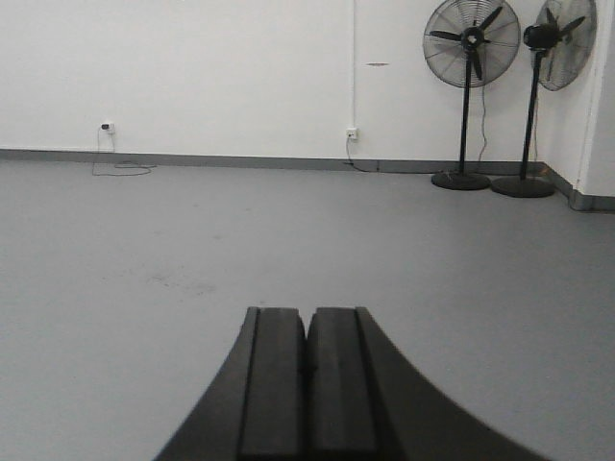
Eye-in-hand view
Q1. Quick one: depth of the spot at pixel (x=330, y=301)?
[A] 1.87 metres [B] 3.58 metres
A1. [A]

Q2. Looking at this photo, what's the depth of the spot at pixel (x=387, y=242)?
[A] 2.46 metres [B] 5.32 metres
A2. [A]

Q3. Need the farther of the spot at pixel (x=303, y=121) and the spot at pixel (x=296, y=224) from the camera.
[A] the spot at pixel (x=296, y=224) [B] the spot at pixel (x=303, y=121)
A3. [B]

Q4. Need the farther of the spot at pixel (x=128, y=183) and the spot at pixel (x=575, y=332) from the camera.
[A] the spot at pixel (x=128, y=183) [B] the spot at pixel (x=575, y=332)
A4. [A]

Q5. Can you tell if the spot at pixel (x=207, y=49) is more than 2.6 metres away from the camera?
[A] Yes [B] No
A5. [A]

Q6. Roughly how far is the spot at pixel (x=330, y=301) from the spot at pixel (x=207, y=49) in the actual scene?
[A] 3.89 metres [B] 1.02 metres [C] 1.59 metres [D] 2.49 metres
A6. [D]

